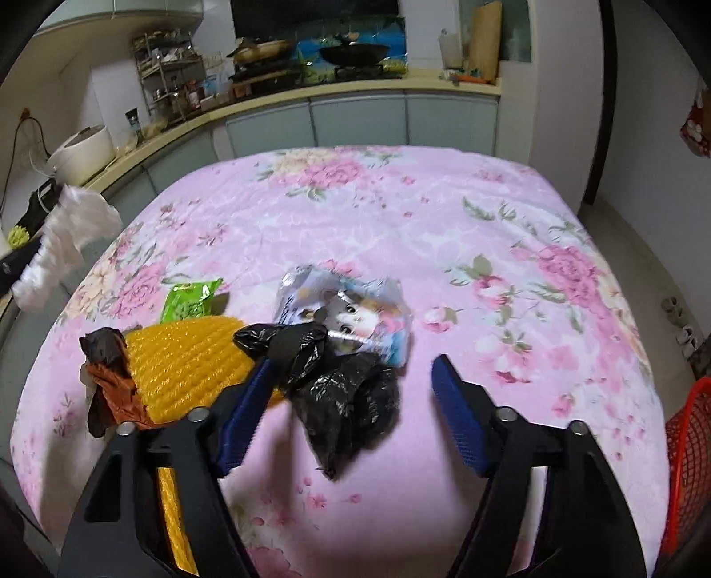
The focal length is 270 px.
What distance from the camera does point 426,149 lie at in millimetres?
369

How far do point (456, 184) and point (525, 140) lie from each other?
732mm

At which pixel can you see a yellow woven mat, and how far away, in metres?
(186, 360), 0.113 metres

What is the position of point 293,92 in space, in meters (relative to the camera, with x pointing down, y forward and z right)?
(-0.758, 0.819, -0.227)

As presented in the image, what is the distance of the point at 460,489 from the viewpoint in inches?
3.78

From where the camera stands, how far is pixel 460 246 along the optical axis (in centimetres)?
21.2

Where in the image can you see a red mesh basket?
[689,445]

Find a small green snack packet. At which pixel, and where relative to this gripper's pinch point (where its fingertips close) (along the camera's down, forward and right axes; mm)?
(188, 298), offset (-32, 44, -121)

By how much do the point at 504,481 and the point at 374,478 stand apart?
0.079 m

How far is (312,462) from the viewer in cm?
11.5

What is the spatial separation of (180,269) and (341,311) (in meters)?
0.191

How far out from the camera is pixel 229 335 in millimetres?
138

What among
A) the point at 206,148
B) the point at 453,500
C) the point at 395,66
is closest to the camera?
the point at 453,500

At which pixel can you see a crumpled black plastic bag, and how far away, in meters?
(351, 400), 0.102 meters

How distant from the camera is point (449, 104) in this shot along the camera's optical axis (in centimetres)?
81.8

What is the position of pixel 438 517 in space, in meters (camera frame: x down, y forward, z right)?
(0.102, 0.088, 0.039)

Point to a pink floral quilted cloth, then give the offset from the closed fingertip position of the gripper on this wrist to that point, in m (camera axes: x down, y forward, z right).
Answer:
[445, 222], offset (-0.101, 0.108, 0.083)

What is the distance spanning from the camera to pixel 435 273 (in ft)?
0.636

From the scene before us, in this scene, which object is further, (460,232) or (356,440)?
(460,232)

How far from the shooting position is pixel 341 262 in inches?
8.41

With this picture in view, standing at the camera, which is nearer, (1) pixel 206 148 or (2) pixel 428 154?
(2) pixel 428 154

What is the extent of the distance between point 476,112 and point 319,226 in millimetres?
1000
